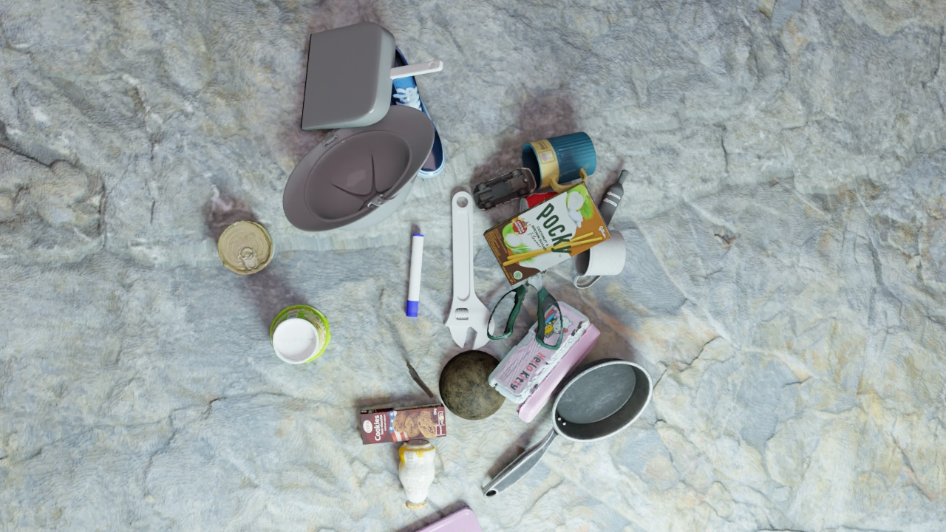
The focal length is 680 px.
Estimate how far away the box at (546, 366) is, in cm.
116.6
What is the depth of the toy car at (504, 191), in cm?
117.0
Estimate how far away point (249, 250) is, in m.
1.077
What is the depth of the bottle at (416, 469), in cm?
113.9
